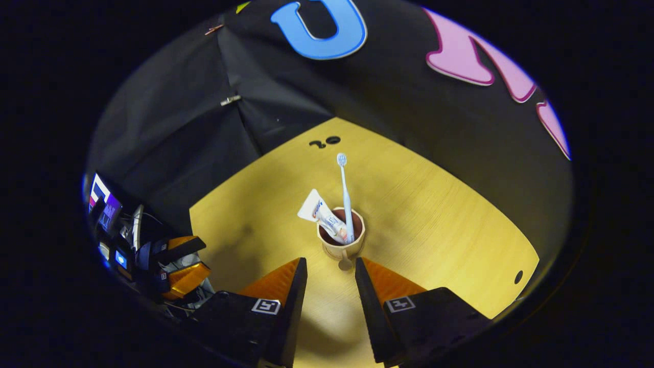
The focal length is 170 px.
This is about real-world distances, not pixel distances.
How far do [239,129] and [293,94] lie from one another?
0.386 metres

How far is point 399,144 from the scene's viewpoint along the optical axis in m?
0.495

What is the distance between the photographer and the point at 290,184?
1.572ft

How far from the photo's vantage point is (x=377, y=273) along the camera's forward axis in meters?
0.107

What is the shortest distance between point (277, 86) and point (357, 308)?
2.986 ft

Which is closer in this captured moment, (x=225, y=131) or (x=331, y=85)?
(x=331, y=85)

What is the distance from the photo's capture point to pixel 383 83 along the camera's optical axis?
11.12 inches

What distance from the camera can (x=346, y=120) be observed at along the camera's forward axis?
23.78 inches

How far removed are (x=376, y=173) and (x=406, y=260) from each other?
27.2 centimetres

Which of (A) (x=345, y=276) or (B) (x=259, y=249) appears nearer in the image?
(A) (x=345, y=276)

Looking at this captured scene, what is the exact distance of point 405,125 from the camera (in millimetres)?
373

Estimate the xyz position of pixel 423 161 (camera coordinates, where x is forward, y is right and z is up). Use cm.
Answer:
(43.3, 29.0, 9.7)

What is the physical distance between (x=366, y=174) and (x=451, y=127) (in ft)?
0.890

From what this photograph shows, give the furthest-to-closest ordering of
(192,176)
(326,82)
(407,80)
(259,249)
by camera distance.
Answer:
1. (192,176)
2. (326,82)
3. (259,249)
4. (407,80)

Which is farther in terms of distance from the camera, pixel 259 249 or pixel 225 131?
pixel 225 131

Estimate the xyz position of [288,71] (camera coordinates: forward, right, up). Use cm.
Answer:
(46.9, -15.3, 51.9)

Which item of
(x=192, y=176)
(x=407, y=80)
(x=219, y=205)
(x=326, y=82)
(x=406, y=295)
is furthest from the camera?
(x=192, y=176)

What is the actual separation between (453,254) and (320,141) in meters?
0.583

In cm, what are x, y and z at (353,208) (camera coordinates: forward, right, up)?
(39.0, 6.0, -5.1)

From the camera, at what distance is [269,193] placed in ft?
1.551

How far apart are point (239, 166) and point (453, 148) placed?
1054mm

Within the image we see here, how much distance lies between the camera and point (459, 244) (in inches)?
10.43

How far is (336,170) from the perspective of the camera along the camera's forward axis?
0.481 meters
